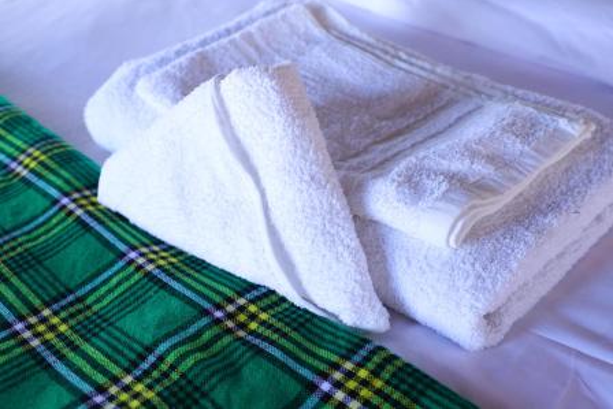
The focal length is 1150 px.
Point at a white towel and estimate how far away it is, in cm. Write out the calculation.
Position in the image: (413, 123)
Opposite edges: (208, 37), (582, 251)
Apparent size = √((582 - 208)² + (251 - 37)²) = 431 px
Real size ≈ 31.1 cm
Depth = focal length · real size / apparent size = 1150 · 31.1 / 431 = 83.0 cm
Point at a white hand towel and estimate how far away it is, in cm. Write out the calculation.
Position in the image: (386, 118)
Opposite edges: (144, 60), (534, 175)
Apparent size = √((534 - 144)² + (175 - 60)²) = 407 px
Real size ≈ 30.1 cm
Depth = focal length · real size / apparent size = 1150 · 30.1 / 407 = 85.0 cm
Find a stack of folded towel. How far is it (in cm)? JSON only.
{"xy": [368, 157], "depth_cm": 82.3}
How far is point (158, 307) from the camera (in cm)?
76.2
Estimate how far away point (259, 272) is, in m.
0.768
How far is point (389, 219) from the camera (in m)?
0.757
